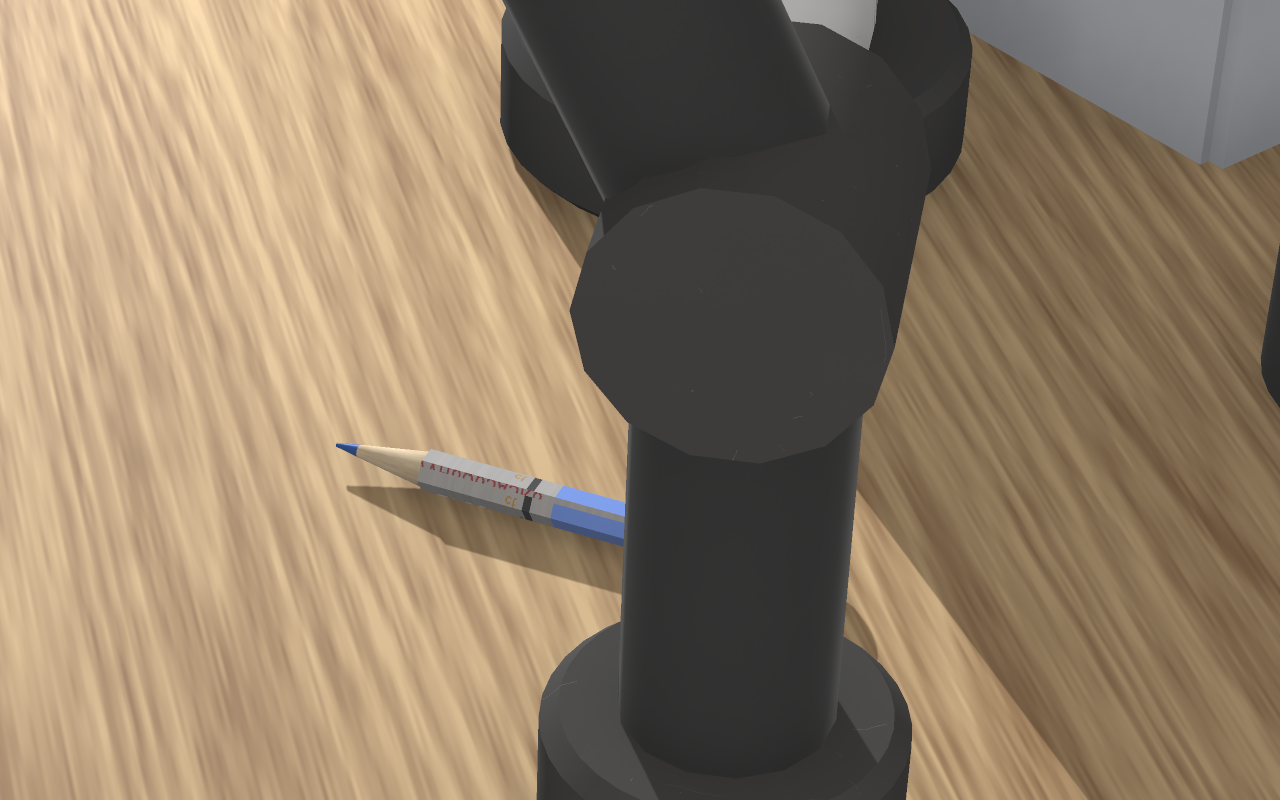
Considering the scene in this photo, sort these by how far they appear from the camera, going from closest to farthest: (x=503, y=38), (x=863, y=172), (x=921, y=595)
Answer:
(x=863, y=172), (x=921, y=595), (x=503, y=38)

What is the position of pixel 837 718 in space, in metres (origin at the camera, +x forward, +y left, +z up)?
(0.723, -0.041, -0.066)

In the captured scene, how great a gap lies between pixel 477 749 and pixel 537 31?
0.666 feet

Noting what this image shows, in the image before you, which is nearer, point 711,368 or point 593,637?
point 711,368

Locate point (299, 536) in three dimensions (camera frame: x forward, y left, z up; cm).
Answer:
(82.5, 8.1, -3.3)

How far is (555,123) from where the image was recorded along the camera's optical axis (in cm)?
93.8

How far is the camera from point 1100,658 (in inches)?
31.40

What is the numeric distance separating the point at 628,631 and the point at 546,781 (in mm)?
41

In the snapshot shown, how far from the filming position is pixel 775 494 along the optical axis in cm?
66.6

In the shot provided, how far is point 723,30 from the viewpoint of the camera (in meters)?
0.617

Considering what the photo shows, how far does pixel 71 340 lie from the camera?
889 mm

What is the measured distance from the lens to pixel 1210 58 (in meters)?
0.964

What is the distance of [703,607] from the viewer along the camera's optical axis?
26.86 inches

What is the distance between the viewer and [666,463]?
668 millimetres

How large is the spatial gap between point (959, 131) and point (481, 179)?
0.134 metres

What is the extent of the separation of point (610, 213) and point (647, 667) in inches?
4.37

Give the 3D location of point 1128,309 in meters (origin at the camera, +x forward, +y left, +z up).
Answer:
(0.919, -0.130, 0.024)

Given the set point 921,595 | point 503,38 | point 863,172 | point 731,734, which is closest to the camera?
point 863,172

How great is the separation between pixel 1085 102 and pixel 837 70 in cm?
36.4

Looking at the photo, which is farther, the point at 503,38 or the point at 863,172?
the point at 503,38

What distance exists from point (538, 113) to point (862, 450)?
0.483 feet

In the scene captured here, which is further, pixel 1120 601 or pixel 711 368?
pixel 1120 601

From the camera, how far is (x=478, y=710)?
0.775 m
